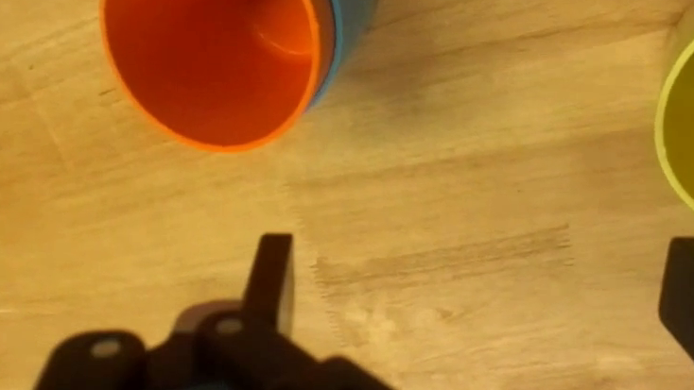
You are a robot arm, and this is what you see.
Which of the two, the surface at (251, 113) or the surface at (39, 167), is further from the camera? surface at (39, 167)
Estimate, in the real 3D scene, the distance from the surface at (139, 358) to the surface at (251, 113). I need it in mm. 156
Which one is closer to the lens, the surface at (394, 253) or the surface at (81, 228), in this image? surface at (394, 253)
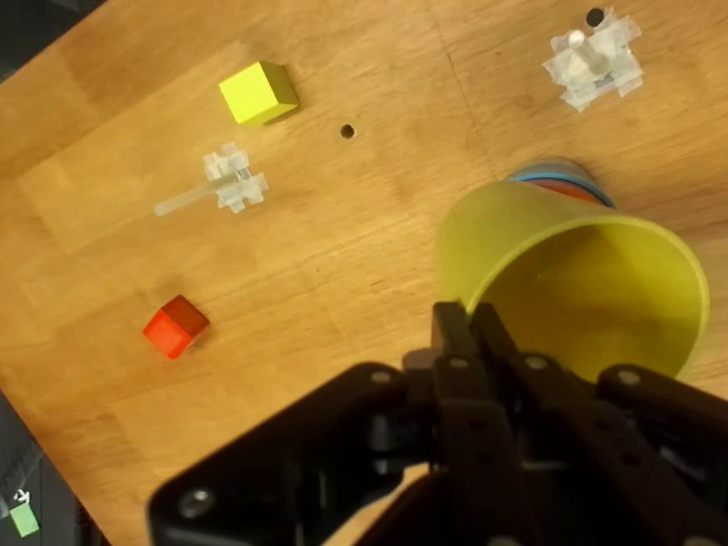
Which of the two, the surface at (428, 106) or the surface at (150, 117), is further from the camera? surface at (150, 117)
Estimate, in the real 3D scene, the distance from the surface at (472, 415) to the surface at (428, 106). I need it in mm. 284
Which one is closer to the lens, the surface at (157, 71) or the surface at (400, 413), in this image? surface at (400, 413)
